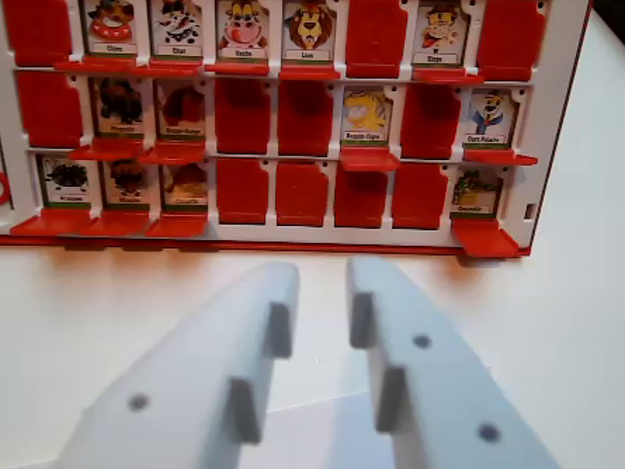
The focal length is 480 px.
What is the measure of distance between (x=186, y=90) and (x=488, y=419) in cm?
21.2

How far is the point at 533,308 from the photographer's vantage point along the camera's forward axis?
0.27 metres

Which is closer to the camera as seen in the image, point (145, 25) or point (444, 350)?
point (444, 350)

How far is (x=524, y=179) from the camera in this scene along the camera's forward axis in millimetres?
256

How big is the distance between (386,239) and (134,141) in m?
0.14

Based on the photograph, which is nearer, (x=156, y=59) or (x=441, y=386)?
(x=441, y=386)

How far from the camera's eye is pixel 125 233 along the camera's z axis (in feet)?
0.81

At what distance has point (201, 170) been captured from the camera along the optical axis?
252mm

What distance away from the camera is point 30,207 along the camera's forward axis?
0.25 meters

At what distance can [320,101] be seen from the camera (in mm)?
237

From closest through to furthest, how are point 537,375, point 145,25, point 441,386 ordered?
point 441,386 < point 145,25 < point 537,375

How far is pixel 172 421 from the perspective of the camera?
0.208ft

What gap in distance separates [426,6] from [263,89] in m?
0.08

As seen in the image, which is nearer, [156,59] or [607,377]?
[156,59]

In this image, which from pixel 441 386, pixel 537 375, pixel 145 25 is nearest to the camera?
pixel 441 386

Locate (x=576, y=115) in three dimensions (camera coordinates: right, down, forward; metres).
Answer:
(0.172, -0.078, 0.325)

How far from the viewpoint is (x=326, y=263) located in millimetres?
274

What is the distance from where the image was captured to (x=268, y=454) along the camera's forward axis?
0.23 meters

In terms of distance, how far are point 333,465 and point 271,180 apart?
0.14 meters

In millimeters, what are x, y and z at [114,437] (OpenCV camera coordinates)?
(-25, 25, 61)

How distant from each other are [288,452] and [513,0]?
0.761 feet

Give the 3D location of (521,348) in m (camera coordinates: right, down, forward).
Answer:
(0.108, 0.060, 0.259)
